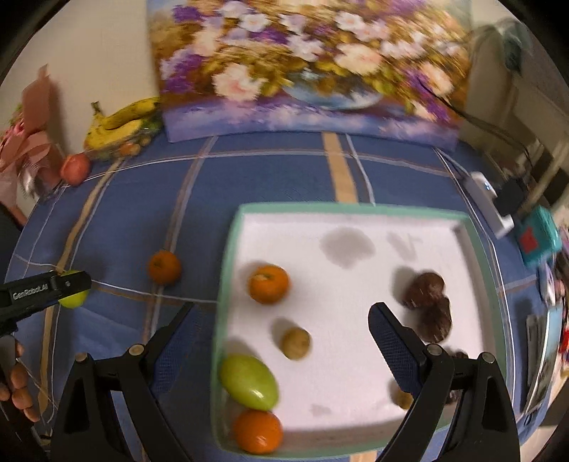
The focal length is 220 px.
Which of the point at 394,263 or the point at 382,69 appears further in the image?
the point at 382,69

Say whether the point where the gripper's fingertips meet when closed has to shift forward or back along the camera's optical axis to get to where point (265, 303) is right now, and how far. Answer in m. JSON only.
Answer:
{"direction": "forward", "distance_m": 0.050}

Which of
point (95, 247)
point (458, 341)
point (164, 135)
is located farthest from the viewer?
point (164, 135)

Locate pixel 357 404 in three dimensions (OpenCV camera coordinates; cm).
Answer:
(6.2, 13.7, 14.0)

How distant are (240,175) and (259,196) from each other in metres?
0.05

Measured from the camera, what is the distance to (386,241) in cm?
22.2

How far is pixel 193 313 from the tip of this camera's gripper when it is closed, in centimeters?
5.5

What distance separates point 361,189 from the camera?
256mm

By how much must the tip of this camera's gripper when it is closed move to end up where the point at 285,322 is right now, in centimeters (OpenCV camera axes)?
(0.1, 3.2, 5.3)

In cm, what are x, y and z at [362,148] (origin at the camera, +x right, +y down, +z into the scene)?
(12.9, -15.6, 31.5)

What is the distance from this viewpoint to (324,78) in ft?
0.89

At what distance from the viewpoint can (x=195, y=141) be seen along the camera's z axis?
0.34 metres

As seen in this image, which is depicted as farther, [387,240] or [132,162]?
[132,162]

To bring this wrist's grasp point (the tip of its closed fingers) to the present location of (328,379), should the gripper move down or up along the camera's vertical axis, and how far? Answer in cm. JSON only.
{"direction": "down", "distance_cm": 7.7}

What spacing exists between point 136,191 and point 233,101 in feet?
0.70

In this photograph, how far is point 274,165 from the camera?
289 millimetres

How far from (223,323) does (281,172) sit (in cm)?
20.3

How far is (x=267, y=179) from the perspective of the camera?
0.27 meters

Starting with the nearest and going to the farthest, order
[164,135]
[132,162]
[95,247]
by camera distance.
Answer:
[95,247]
[132,162]
[164,135]

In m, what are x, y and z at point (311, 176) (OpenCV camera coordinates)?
(0.036, -0.088, 0.273)

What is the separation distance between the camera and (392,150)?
1.039 feet

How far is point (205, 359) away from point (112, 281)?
156 millimetres

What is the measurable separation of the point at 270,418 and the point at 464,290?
0.24 meters

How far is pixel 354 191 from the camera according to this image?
0.834 ft

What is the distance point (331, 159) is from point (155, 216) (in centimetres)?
25.8

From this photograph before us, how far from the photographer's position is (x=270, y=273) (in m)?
0.18
